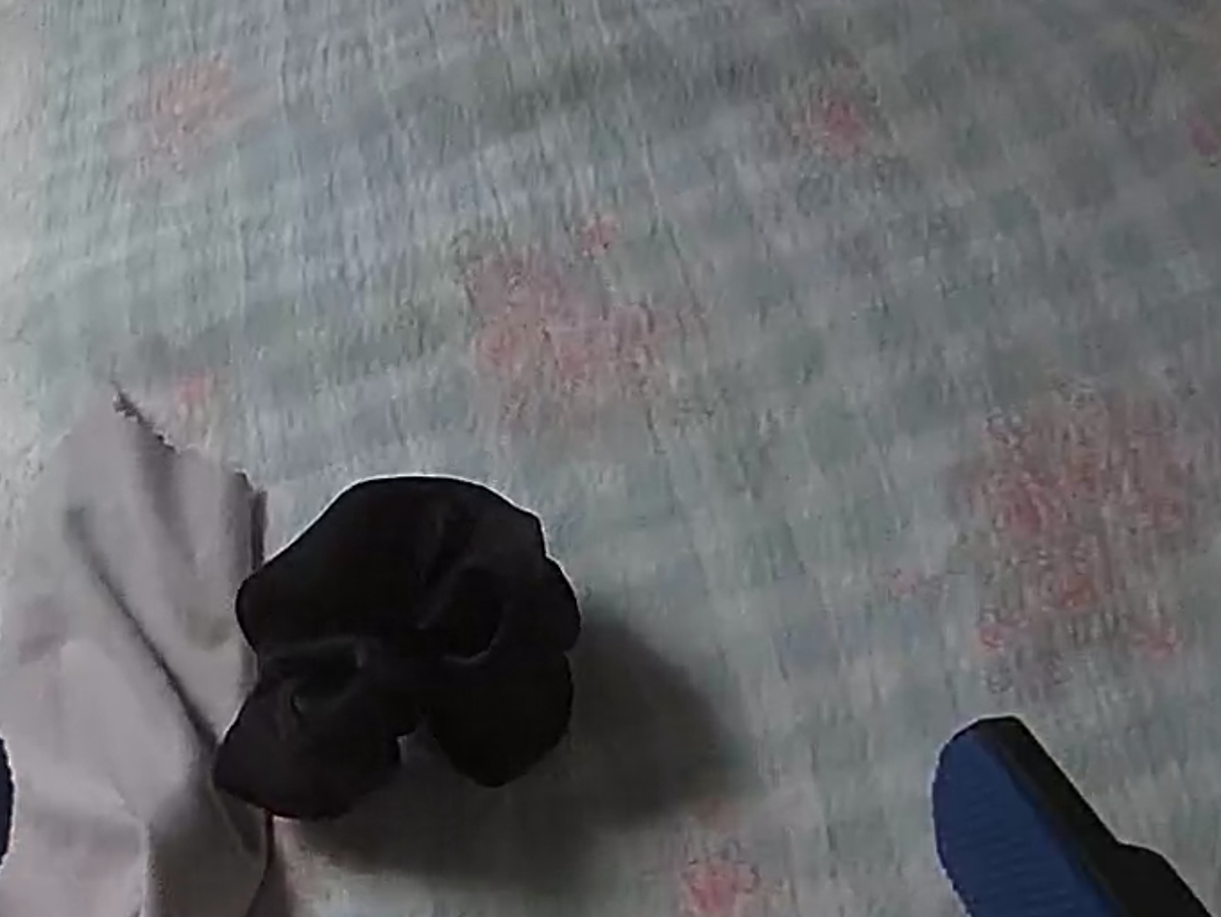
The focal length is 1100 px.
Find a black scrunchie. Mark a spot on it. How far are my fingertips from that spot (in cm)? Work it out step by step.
Where the fingertips would meet: pixel (479, 722), depth: about 12.9 cm
Black scrunchie: pixel (426, 611), depth: about 17.9 cm
Forward = object depth - fingertip depth = 17.9 - 12.9 = 5.0 cm
Right of the fingertips: about -0.8 cm
Down from the fingertips: about -0.5 cm
Total distance = sqrt(forward^2 + right^2 + down^2) = sqrt(5.0^2 + (-0.8)^2 + (-0.5)^2) = 5.1 cm
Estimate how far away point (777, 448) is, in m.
0.21
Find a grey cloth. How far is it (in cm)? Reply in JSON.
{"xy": [119, 667], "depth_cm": 25.3}
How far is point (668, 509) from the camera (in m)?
0.21
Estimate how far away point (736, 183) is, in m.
0.24
